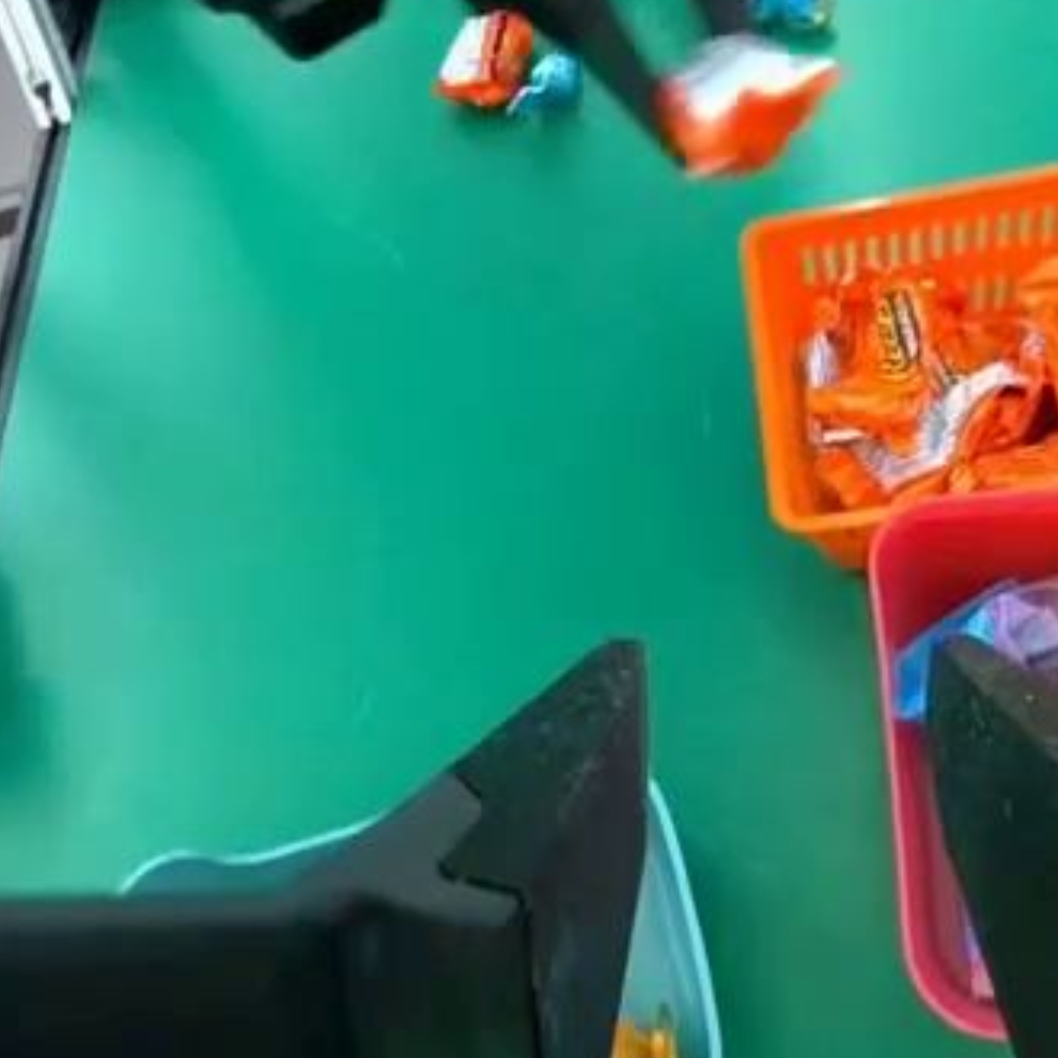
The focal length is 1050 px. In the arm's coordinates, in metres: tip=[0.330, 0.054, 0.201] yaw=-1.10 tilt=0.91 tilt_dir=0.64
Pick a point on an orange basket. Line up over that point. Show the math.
Orange basket: at (976, 235)
Going straight down, the gripper lands at: (885, 967)
Offset right in the picture: about 0.052 m
Offset up in the picture: about 0.209 m
Picture right, in the arm's axes = (cos(yaw), sin(yaw)) = (cos(-1.10), sin(-1.10)) = (0.454, -0.891)
Picture up, in the arm's axes = (-sin(yaw), cos(yaw)) = (0.891, 0.454)
Move = offset right * picture right + offset up * picture up = 0.052 * (0.454, -0.891) + 0.209 * (0.891, 0.454) = (0.210, 0.049) m
Goal = tip + move = (0.330, 0.054) + (0.210, 0.049) = (0.540, 0.103) m
Length of the move = sqrt(0.210^2 + 0.049^2) = 0.216 m
Lined up before moving (within 0.02 m)? 0.216 >= 0.02, so no
